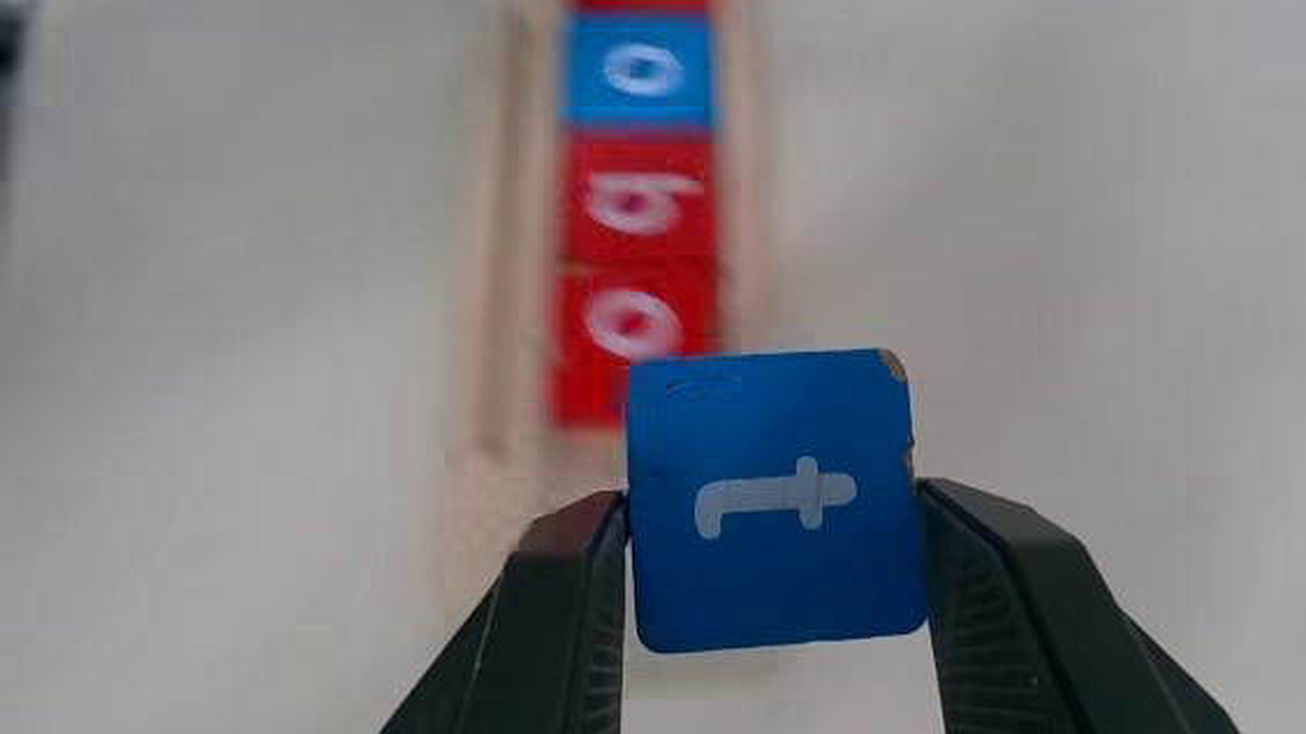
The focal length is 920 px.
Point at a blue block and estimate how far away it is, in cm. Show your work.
Position in the image: (774, 515)
Opposite edges: (764, 358), (783, 642)
Size in pixels = √((783 - 764)² + (642 - 358)²) = 285 px
Physical size ≈ 3.1 cm
Depth = focal length × physical size / size in pixels = 920 × 3.1 / 285 = 10.0 cm
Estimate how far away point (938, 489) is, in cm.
9.4
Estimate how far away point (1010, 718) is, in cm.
7.2
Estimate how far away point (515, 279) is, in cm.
18.6
